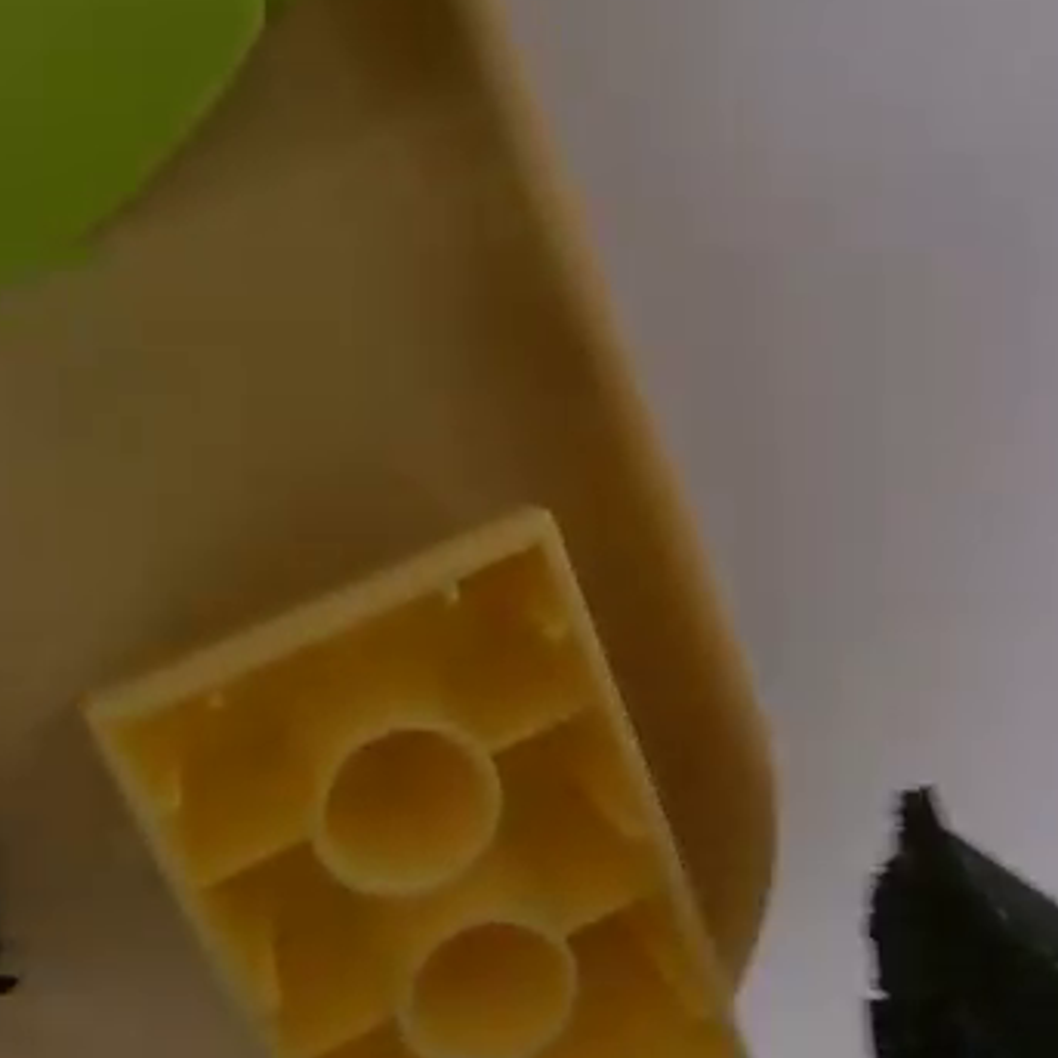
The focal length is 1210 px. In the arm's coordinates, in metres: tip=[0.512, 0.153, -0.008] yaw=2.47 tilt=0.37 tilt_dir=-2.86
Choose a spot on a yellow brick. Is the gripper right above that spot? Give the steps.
Yellow brick: at (488, 994)
Spot straight below the gripper: (421, 892)
Gap right in the image ≈ 0.003 m
Gap up in the image ≈ -0.004 m
Image right, in the arm's axes = (cos(yaw), sin(yaw)) = (cos(2.47), sin(2.47)) = (-0.783, 0.622)
Image up, in the arm's axes = (-sin(yaw), cos(yaw)) = (-0.622, -0.783)
Move = gap right · image right + gap up · image up = 0.003 · (-0.783, 0.622) + (-0.004) · (-0.622, -0.783) = (0.000, 0.005) m
Goal = tip + move = (0.512, 0.153) + (0.000, 0.005) = (0.512, 0.158) m
Length of the move = √(0.000² + 0.005²) = 0.005 m
Lined up (within 0.02 m)? 0.005 < 0.02, so yes
